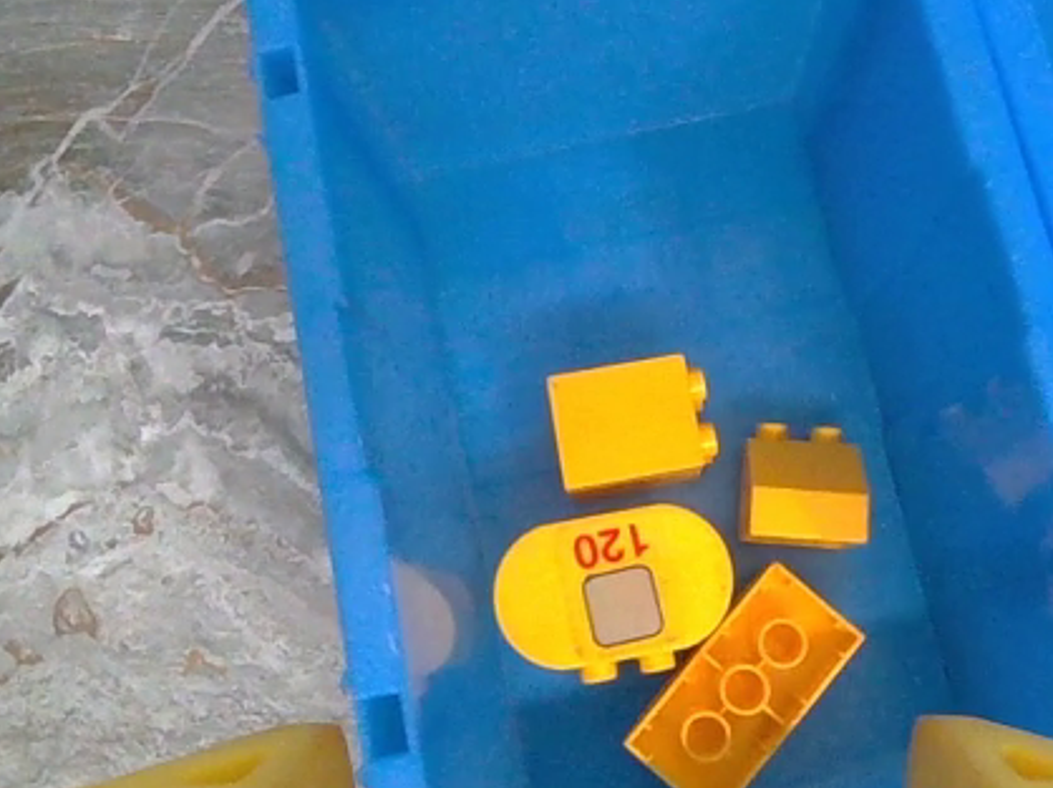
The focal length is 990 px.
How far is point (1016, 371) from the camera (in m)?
0.200
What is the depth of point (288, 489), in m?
0.303
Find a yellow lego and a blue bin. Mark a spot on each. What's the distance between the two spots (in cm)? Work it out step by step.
Yellow lego: at (769, 660), depth ≈ 26.6 cm
Blue bin: at (663, 99), depth ≈ 29.8 cm
Difference across the image ≈ 16.3 cm
Depth difference = 29.8 - 26.6 = 3.2 cm
Distance = √(difference across the image² + depth difference²) = √(16.3² + 3.2²) = 16.6 cm
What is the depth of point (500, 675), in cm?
28.4
